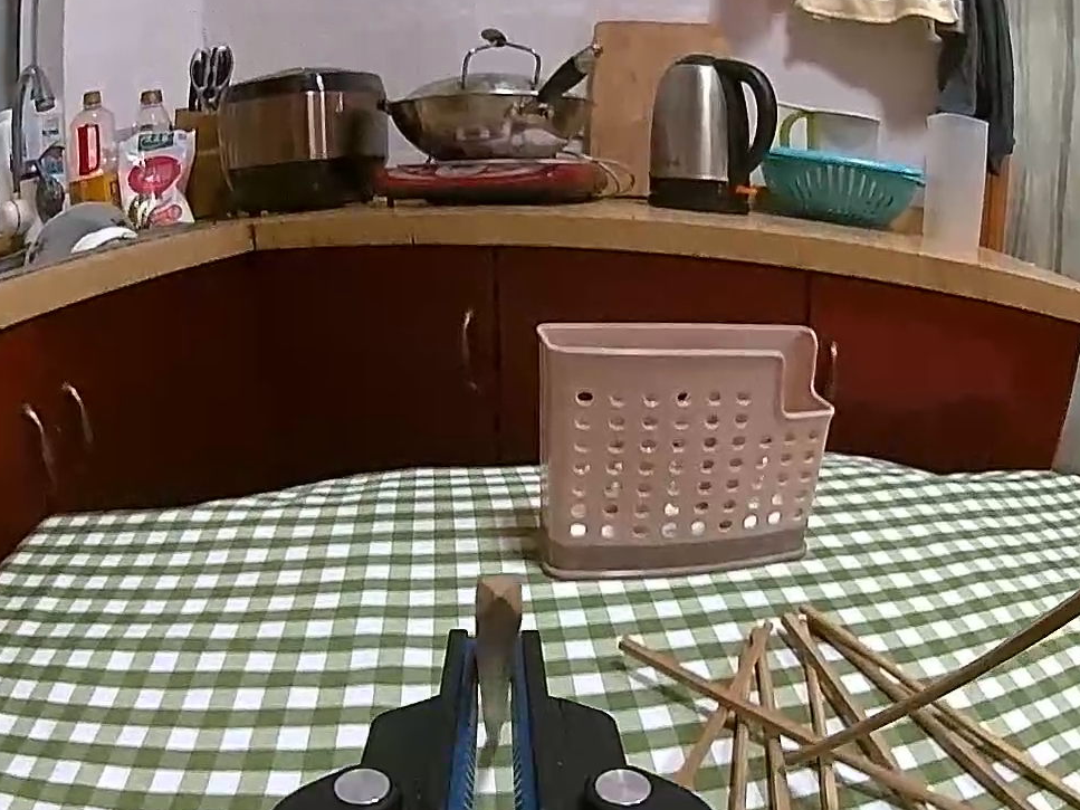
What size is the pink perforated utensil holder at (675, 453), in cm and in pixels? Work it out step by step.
Actual size ≈ 15.9 cm
Opposite edges: (684, 324), (688, 573)
Size in the image = √((688 - 684)² + (573 - 324)²) = 249 px
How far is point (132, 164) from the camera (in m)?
0.974
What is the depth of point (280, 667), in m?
0.348
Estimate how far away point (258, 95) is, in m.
0.884
